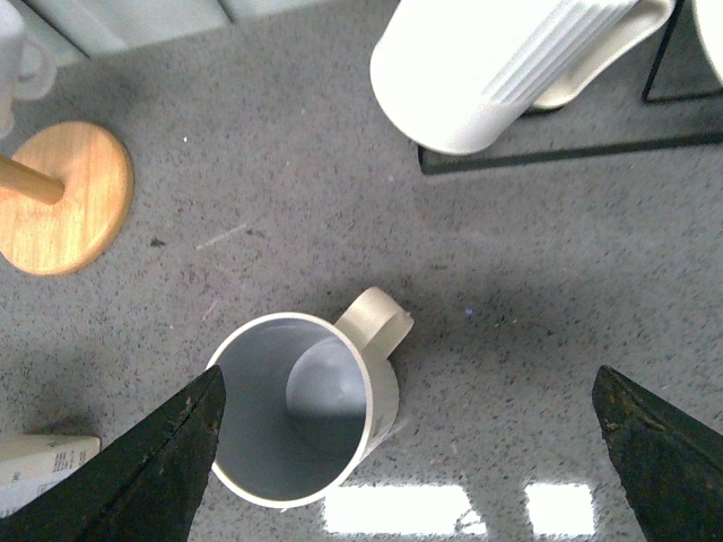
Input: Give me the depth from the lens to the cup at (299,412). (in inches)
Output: Roughly 11.3 in from the viewpoint.
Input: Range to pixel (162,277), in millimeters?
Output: Around 337 mm.
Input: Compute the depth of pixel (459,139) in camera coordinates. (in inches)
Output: I'd estimate 8.7 in.
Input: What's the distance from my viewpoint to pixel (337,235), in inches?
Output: Close to 12.2 in.
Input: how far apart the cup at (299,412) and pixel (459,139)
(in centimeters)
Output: It's about 19.0 cm.
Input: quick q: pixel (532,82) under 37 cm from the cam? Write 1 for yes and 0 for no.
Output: 1
